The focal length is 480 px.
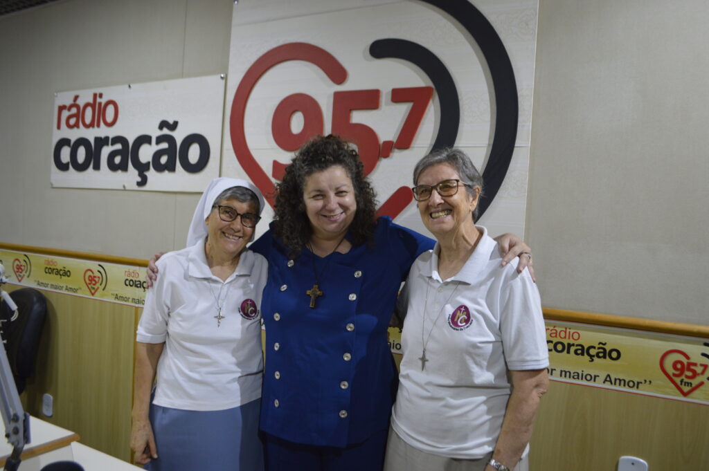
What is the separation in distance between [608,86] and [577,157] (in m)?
0.29

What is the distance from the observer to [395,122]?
2.29 meters

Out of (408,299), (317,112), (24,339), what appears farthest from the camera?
(24,339)

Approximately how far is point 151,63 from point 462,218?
2.48m

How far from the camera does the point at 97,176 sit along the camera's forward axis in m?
3.21

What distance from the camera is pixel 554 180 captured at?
2.01 metres

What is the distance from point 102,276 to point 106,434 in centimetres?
104

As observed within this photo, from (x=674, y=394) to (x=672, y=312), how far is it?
1.02 ft

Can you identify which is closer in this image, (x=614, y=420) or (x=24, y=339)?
(x=614, y=420)

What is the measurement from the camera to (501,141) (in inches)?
81.7

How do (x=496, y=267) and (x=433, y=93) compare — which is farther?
(x=433, y=93)

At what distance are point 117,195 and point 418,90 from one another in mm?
2087

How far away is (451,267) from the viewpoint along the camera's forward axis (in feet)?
4.86

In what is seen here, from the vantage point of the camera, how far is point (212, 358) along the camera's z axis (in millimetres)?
1672

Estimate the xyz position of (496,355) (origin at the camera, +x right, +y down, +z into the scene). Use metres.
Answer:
(0.40, 0.34, 1.37)

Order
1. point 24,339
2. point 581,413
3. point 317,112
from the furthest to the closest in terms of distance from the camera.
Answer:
point 24,339, point 317,112, point 581,413

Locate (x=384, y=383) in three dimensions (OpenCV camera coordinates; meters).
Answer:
(0.10, 0.50, 1.63)

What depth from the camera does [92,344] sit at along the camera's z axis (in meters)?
3.23

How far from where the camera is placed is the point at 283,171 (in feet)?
8.25

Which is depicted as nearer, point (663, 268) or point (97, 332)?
point (663, 268)

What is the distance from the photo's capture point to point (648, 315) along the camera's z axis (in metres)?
1.87

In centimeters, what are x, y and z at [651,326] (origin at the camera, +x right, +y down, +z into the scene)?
(113, 35, 184)

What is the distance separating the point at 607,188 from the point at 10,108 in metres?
4.06
